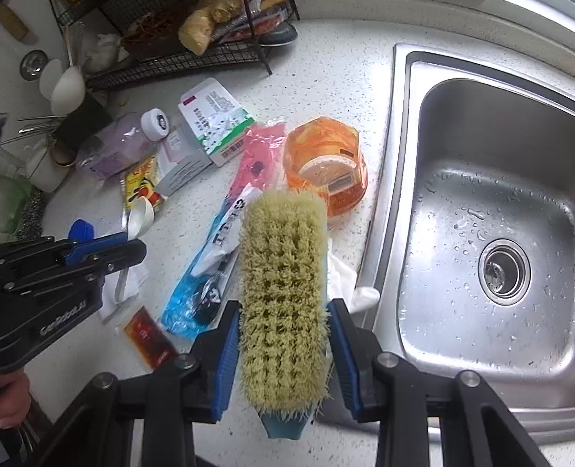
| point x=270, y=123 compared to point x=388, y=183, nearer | Point x=388, y=183 |
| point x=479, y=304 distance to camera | 32.4 cm |
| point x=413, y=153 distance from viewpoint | 22.5 cm |
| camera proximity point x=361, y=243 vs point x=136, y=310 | Point x=361, y=243 |
